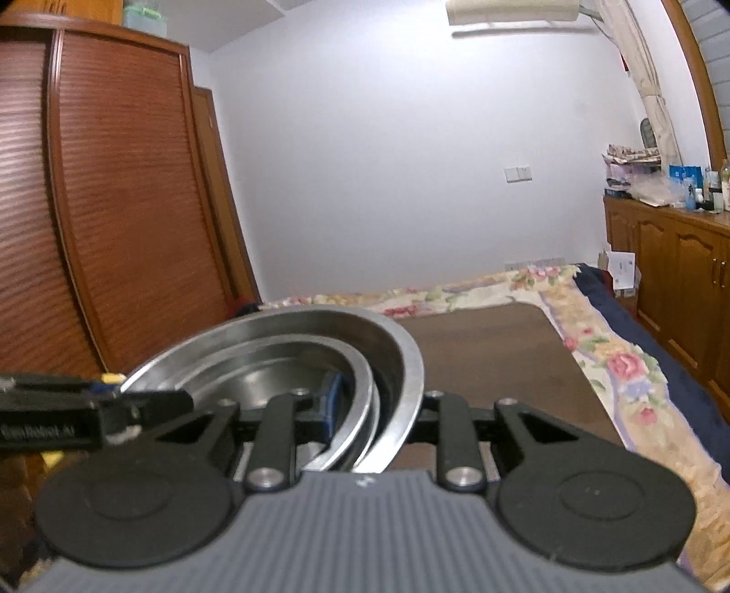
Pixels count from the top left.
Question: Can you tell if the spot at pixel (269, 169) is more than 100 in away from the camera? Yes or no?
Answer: no

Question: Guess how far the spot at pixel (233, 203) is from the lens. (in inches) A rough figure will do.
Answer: Estimated at 88 in.

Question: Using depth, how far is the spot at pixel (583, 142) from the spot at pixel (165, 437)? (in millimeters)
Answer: Roughly 2319 mm in a straight line.

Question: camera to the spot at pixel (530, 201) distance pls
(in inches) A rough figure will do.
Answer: Around 73 in.

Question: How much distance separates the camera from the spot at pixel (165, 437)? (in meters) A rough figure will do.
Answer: About 0.07 m from the camera.

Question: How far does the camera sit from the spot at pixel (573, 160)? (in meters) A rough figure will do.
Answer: The depth is 1.69 m.

